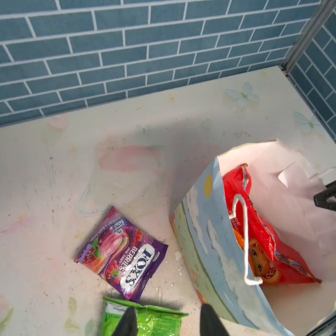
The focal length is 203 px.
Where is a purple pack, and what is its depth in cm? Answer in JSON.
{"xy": [122, 252], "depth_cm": 43.2}
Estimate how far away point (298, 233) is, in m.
0.322
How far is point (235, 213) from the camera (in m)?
0.318
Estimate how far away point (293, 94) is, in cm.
73.1
